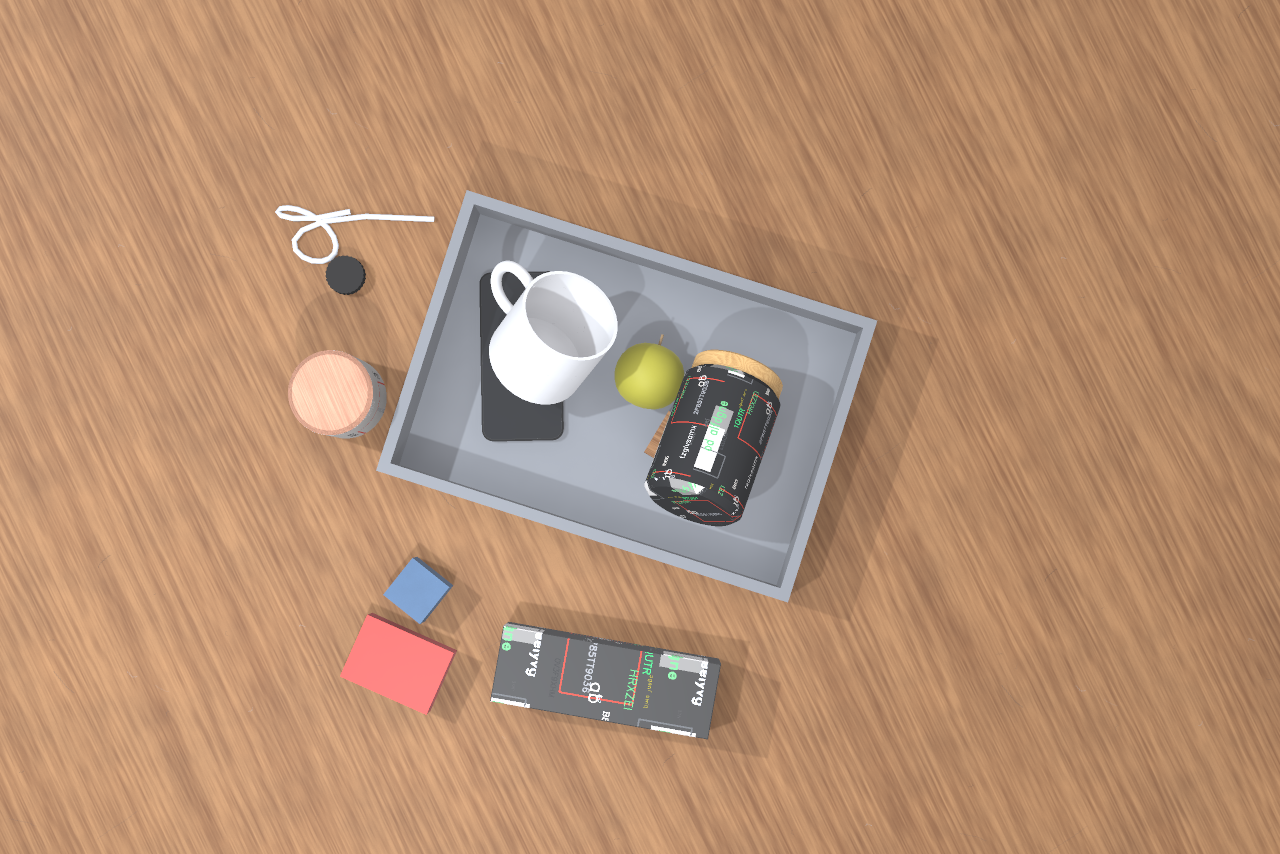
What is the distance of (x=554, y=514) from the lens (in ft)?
6.896

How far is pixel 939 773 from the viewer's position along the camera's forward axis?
2106 mm

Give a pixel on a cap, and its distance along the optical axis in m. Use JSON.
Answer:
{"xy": [345, 275], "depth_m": 2.109}

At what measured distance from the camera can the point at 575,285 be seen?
2.053 metres

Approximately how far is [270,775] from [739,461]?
521 mm

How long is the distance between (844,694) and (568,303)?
0.434 m

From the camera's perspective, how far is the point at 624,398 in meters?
2.082

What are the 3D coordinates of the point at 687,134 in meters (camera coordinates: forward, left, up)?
(2.127, -0.043, 0.268)

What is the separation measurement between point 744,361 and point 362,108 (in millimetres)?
429

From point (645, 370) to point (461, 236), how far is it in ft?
0.659

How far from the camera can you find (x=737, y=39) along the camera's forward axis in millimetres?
2129

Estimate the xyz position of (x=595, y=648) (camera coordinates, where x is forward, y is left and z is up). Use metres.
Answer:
(2.039, 0.039, -0.194)

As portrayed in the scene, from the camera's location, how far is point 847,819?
2.106m

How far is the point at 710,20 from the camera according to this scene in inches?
83.85

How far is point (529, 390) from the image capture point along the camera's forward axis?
6.709ft

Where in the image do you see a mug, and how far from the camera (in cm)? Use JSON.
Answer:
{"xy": [549, 333], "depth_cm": 209.9}
